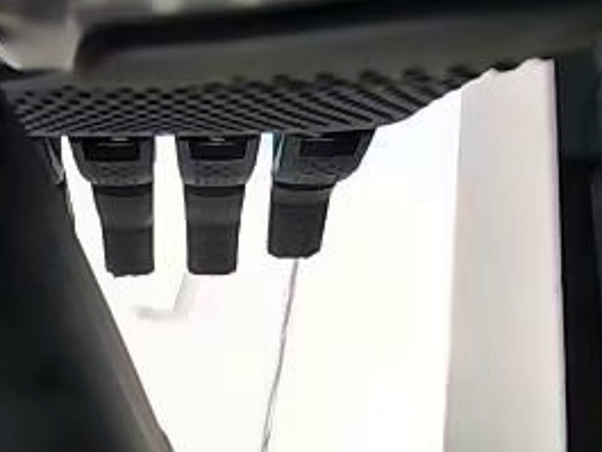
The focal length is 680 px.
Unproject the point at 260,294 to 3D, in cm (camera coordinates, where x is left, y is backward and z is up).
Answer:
(5.3, -86.1, -8.5)

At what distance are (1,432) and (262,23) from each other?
0.041 metres

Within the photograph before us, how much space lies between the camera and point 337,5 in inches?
2.34

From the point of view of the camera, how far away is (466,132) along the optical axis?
0.302 metres

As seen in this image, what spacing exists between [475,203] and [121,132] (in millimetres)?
212

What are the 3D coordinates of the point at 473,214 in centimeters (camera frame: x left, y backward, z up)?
(-6.2, -27.9, 0.3)

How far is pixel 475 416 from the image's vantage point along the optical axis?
23.1 cm

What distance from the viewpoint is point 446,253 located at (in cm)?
26.6

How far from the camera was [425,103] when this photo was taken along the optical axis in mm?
88

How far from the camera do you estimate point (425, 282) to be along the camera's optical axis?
0.270m

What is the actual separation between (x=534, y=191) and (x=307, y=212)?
0.173m

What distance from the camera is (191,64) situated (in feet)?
0.213

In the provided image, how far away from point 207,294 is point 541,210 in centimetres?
59.3

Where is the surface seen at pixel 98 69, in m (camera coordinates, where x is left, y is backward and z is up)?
(0.019, -0.064, 0.015)

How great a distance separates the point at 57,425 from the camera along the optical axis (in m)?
0.057

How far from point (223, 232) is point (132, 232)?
0.070 feet

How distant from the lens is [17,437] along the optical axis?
0.179 ft
